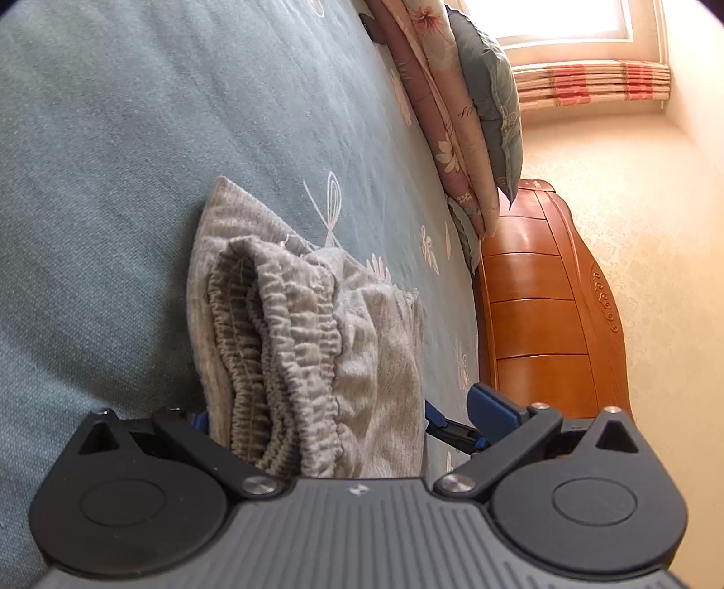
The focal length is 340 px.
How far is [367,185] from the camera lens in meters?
0.344

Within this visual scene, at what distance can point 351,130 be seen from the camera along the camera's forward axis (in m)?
0.318

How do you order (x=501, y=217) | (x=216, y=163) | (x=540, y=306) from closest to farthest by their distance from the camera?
(x=216, y=163)
(x=540, y=306)
(x=501, y=217)

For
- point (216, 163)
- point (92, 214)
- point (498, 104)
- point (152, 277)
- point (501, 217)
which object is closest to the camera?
point (92, 214)

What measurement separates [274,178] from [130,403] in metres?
0.143

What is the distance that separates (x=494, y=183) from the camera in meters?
1.113

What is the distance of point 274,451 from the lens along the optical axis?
107mm

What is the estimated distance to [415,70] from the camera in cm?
75.4

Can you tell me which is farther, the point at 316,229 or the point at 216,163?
the point at 316,229

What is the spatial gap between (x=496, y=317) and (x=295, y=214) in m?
1.213

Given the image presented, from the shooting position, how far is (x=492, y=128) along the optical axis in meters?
0.899

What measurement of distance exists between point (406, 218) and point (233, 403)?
17.30 inches

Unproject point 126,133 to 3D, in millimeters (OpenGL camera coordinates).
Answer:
(-89, 66, -94)

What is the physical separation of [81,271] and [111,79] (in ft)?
0.260

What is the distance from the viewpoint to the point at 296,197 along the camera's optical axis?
202mm

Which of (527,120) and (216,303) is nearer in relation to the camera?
(216,303)

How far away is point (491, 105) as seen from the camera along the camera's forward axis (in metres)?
0.805

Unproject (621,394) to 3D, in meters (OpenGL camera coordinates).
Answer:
(0.995, -0.331, -0.959)

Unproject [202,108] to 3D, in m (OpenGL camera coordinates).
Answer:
(-0.076, 0.096, -0.130)

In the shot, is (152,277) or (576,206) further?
(576,206)

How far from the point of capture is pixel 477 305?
1309mm

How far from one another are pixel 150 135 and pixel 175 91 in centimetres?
3.1

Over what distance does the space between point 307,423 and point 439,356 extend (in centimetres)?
47.7
